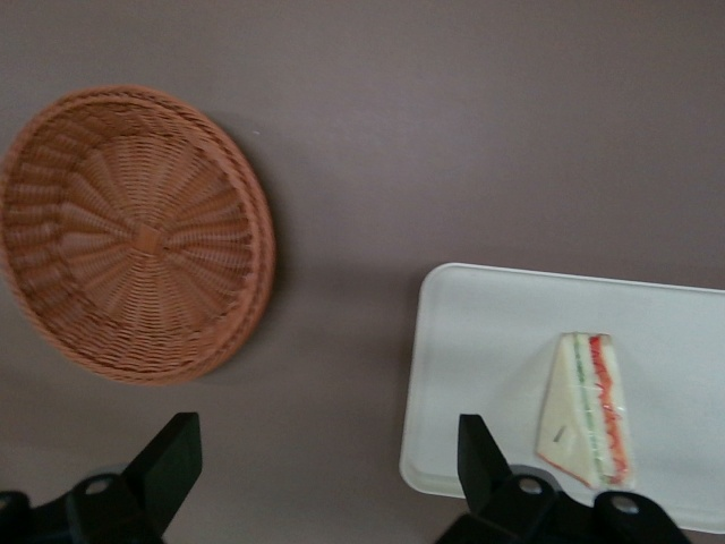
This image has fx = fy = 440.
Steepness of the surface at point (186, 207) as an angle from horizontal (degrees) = 1 degree
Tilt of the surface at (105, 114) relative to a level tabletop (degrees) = 58 degrees
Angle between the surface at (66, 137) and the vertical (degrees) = 31 degrees
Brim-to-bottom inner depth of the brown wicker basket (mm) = 45mm
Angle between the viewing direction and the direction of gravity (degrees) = 12 degrees
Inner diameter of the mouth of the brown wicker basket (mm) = 272mm
